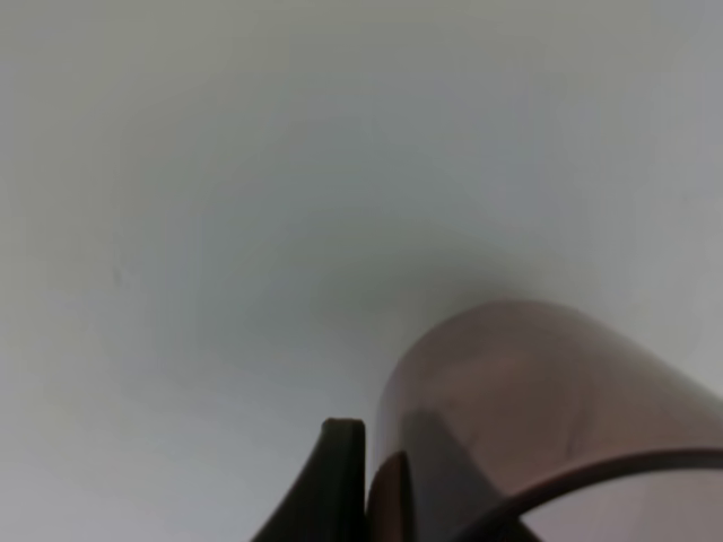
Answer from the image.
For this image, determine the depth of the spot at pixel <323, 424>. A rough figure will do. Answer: approximately 0.17 m
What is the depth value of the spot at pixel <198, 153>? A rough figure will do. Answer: approximately 0.16 m
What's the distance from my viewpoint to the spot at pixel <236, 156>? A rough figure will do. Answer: approximately 0.16 m
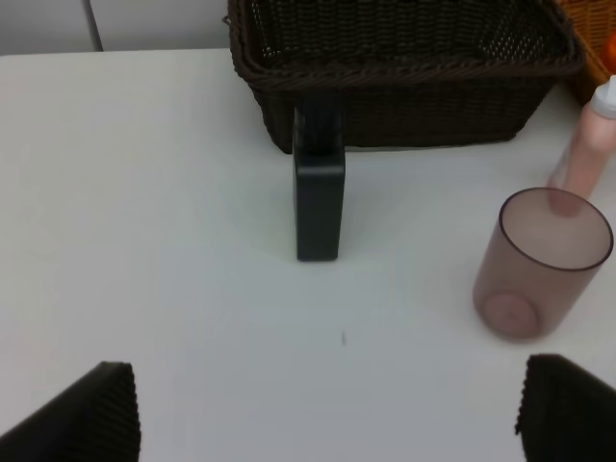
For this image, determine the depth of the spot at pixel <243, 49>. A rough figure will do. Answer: approximately 0.49 m
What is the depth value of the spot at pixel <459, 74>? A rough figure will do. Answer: approximately 0.46 m
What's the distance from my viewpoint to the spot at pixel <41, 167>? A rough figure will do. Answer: approximately 0.52 m
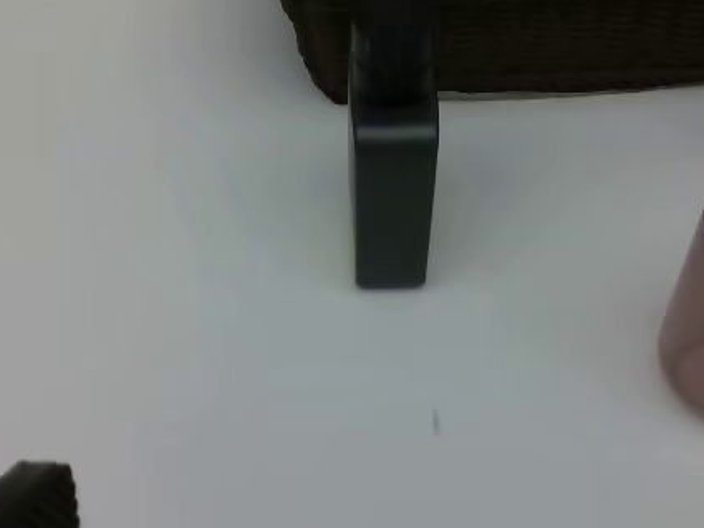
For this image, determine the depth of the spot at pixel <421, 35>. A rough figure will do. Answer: approximately 0.38 m
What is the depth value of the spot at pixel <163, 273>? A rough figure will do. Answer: approximately 0.47 m
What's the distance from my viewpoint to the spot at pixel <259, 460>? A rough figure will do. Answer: approximately 0.41 m
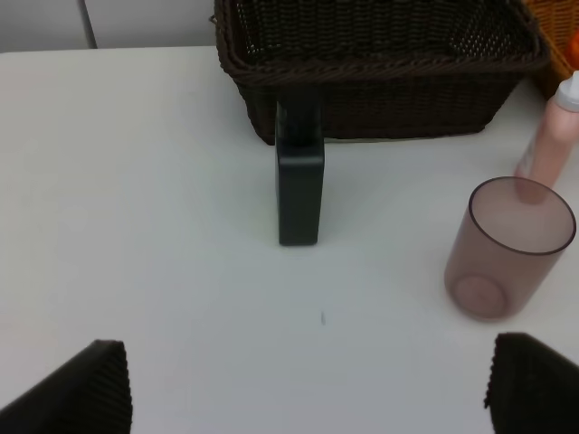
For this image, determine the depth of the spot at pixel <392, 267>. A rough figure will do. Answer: approximately 0.46 m
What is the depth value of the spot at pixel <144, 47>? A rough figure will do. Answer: approximately 0.67 m
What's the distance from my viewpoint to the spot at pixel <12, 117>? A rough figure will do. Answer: approximately 0.55 m
